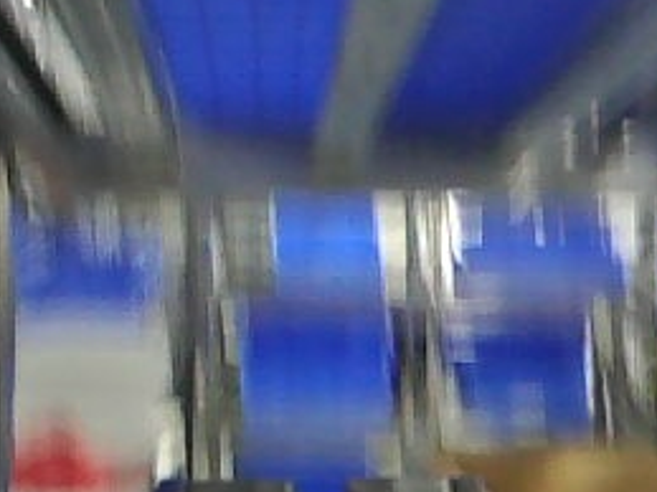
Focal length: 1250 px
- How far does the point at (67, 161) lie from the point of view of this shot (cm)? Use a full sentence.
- The distance between the lens and the point at (67, 161) is 101.1 cm.
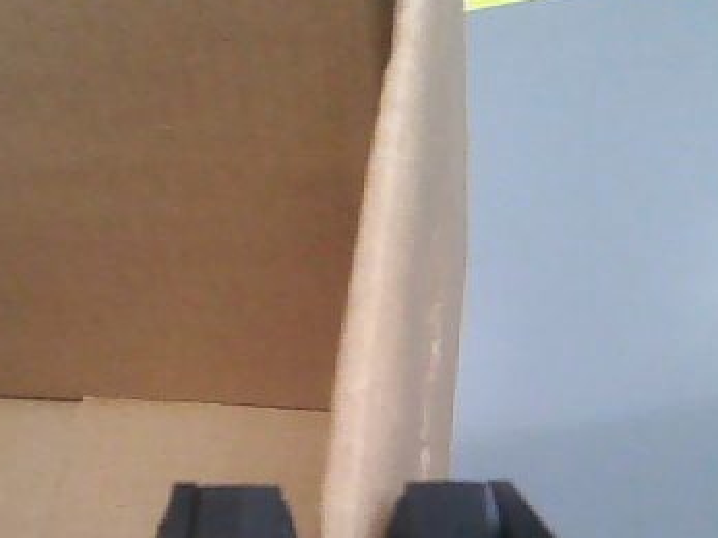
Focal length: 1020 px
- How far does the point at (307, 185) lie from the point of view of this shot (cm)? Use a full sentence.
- The distance between the lens and the point at (307, 185) is 25.2 cm.
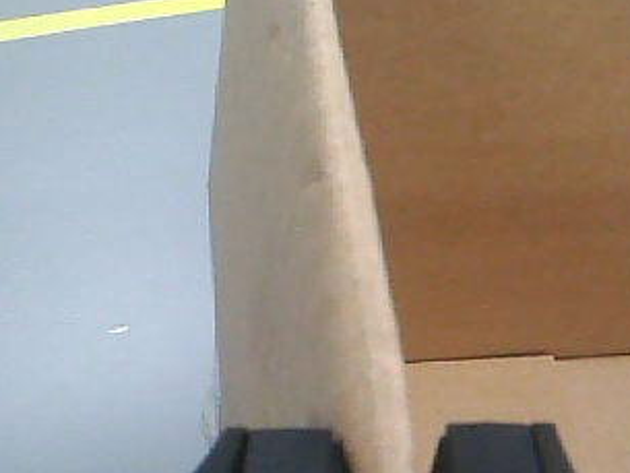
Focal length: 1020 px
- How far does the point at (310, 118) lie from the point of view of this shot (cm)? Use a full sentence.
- The distance between the lens and the point at (310, 118) is 13.1 cm.
